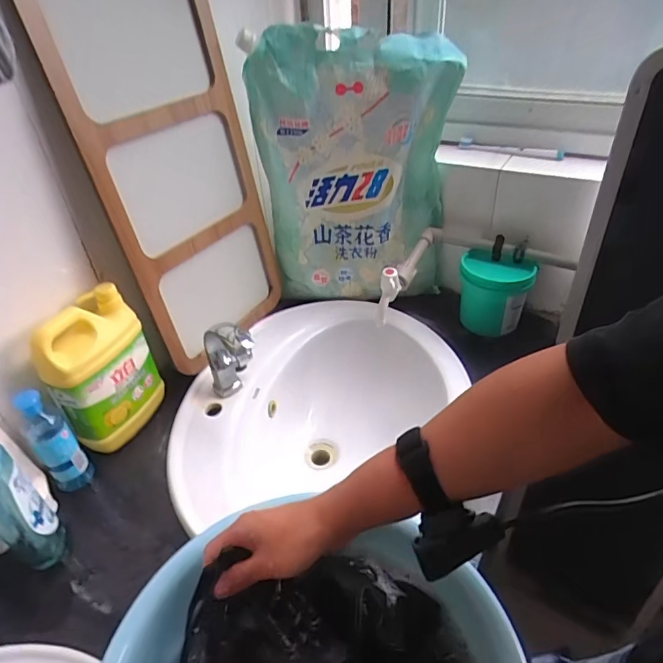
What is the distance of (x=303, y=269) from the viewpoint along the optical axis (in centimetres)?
94.5

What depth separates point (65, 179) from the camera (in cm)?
61.1

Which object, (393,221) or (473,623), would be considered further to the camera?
(393,221)

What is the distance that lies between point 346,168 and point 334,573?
2.184ft

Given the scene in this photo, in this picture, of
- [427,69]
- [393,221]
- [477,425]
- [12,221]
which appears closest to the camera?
[477,425]

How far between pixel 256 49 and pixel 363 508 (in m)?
0.704

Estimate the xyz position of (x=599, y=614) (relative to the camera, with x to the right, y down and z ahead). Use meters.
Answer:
(0.596, 0.630, 1.061)

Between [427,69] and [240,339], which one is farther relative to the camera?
[427,69]

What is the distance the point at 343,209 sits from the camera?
891mm

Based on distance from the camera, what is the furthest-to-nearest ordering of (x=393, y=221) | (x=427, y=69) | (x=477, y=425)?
(x=393, y=221)
(x=427, y=69)
(x=477, y=425)

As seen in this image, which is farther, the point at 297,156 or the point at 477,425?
the point at 297,156

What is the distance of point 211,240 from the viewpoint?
78.0cm

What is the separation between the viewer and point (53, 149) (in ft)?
1.924

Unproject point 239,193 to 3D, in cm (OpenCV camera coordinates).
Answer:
(-16.1, -23.9, 82.9)

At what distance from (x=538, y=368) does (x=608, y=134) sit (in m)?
0.626

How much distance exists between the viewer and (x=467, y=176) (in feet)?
2.792

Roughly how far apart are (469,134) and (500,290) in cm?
31.3

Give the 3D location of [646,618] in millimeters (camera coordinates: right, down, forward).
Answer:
(689, 628, 1045)

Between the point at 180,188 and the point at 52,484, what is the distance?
1.518 feet

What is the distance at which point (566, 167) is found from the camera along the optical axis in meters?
0.764

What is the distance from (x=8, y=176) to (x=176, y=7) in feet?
1.020

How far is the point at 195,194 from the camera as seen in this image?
30.16 inches

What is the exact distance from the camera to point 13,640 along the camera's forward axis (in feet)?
1.676
